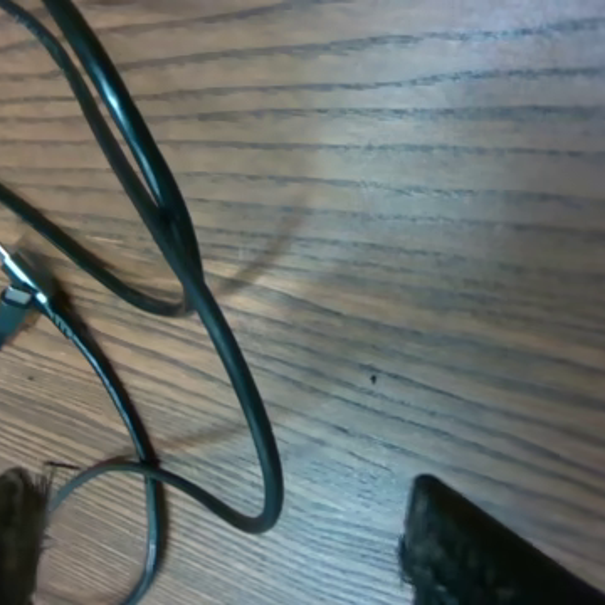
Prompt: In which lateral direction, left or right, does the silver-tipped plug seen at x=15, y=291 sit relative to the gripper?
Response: Left

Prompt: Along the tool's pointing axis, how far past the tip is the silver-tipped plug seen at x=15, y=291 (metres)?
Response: About 0.108 m

